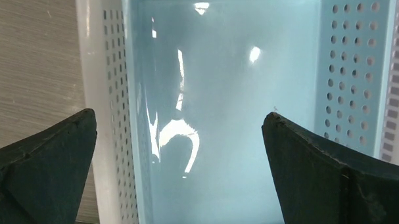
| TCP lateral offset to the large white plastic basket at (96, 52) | Left 5.4 centimetres. |
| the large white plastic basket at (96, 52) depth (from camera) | 18.2 centimetres. |
